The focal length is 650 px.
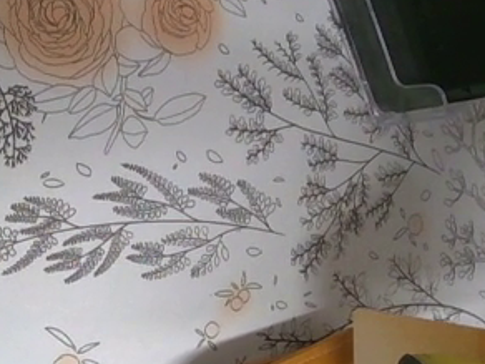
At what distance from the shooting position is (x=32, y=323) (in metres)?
0.181

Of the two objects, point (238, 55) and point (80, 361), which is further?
point (238, 55)

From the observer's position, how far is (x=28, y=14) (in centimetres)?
17.8

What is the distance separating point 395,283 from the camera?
27.6cm

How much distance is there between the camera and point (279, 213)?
0.237 metres

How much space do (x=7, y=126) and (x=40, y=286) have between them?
0.047 meters

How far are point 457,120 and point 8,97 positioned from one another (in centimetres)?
20.4

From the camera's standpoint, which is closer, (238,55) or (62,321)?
(62,321)

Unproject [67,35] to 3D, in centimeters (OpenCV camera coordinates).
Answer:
(-5.2, -4.3, 18.5)

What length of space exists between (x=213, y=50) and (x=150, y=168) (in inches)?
1.84

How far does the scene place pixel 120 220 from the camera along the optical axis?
0.198m

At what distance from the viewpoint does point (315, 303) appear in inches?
9.78

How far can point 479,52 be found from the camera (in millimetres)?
233

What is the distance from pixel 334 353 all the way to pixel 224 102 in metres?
0.096

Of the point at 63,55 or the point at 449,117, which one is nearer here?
the point at 63,55

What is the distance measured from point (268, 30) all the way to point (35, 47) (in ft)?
0.288

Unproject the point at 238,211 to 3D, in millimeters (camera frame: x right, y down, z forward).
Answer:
(-2, 10, 225)

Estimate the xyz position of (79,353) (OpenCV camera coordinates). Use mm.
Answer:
(-49, 51, 190)

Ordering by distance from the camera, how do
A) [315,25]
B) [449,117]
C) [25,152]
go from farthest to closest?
[449,117]
[315,25]
[25,152]

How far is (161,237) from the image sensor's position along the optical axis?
0.207m

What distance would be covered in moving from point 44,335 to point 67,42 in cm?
8.5

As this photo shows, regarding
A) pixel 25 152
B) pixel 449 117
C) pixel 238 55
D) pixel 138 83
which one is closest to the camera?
pixel 25 152

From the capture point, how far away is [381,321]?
214 millimetres
